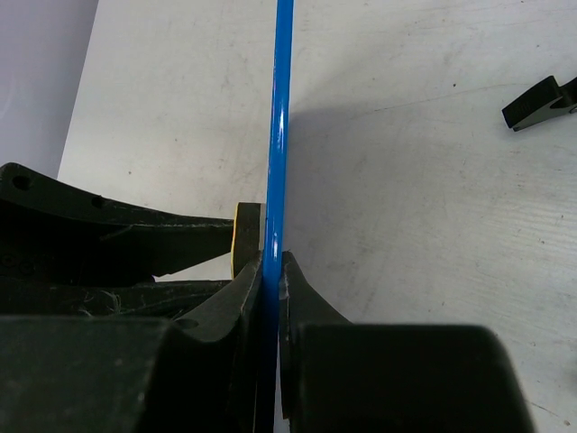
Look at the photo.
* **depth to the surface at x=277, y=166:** 11.7 centimeters.
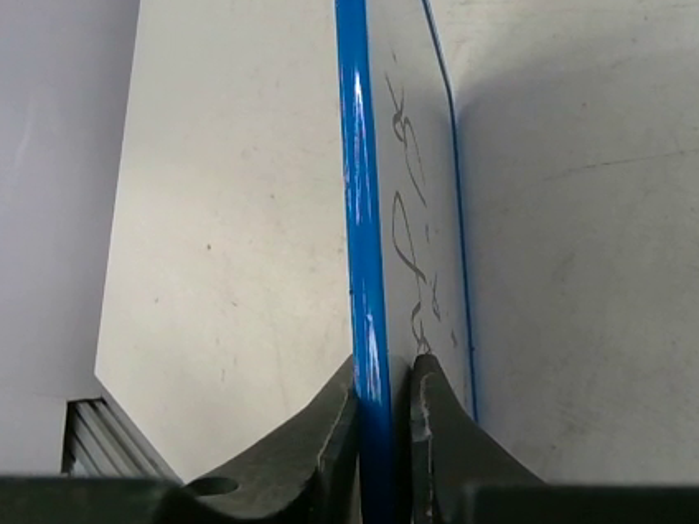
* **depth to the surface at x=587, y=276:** 26.4 centimeters.
